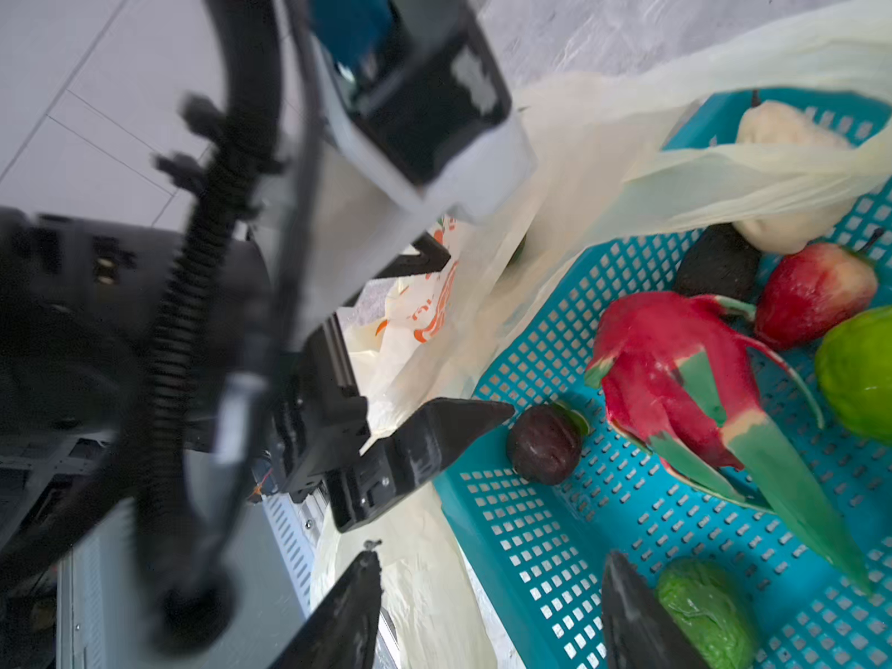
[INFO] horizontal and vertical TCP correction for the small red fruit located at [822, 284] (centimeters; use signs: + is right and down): 20.5, -1.6
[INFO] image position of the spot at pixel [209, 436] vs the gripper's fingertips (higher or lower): higher
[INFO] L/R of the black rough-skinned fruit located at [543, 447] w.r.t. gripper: right
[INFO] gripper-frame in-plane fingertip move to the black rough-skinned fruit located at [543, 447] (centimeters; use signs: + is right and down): 3.3, 10.3
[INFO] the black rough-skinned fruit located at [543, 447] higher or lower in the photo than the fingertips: higher
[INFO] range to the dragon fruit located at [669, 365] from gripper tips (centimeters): 16.6
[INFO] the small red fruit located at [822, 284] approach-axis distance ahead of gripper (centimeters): 17.0
